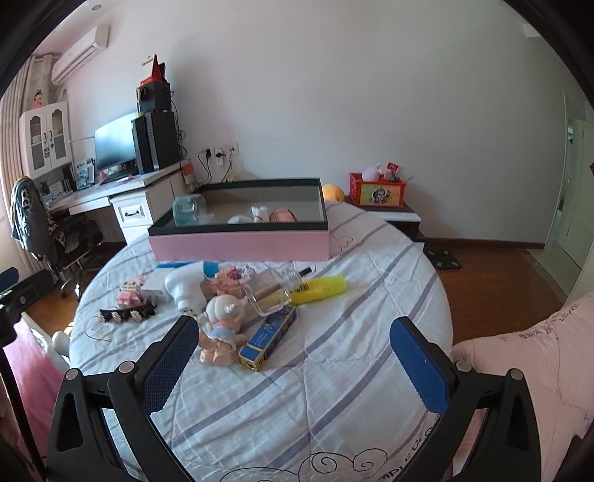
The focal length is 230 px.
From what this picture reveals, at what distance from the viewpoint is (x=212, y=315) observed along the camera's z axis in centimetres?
20.3

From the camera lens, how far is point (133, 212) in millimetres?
1047

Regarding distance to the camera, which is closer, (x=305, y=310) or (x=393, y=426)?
(x=393, y=426)

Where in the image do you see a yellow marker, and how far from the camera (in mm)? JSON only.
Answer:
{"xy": [321, 287], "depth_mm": 253}

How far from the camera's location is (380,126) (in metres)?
1.257

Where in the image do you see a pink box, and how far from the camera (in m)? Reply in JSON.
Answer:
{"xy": [241, 247], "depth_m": 0.316}

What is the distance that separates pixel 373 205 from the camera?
51.98 inches

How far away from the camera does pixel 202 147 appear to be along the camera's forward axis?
4.487ft

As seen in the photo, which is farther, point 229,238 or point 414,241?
point 414,241

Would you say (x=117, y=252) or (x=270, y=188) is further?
(x=117, y=252)

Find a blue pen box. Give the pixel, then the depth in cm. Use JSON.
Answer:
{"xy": [269, 339], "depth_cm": 19.5}

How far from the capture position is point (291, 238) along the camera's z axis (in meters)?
0.305

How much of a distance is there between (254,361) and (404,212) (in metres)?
1.337

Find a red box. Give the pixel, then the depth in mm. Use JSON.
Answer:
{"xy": [377, 191], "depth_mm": 1277}

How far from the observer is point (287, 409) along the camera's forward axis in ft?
0.479

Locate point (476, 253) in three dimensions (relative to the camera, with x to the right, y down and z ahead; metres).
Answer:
(1.635, -0.010, 1.556)

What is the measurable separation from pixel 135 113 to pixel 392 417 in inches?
73.20

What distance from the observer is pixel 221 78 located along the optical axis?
1116 mm

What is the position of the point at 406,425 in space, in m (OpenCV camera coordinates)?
(0.090, 0.135, 0.125)

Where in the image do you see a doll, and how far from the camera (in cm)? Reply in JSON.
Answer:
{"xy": [221, 326], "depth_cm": 19.8}

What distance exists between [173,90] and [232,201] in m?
1.376

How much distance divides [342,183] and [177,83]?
1393mm

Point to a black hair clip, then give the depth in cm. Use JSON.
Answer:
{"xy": [126, 315], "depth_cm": 22.2}
